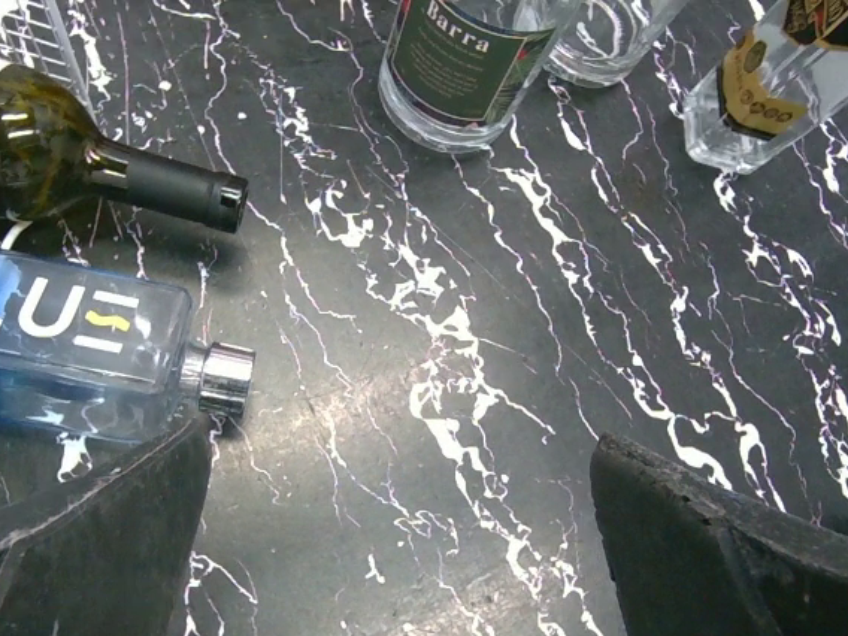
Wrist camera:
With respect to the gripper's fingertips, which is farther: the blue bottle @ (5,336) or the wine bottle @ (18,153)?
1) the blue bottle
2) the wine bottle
2
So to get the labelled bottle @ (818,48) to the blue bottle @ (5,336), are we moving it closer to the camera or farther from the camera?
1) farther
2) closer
2
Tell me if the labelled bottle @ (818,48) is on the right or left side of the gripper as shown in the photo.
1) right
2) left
1
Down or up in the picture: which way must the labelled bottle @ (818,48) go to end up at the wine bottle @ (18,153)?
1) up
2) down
2
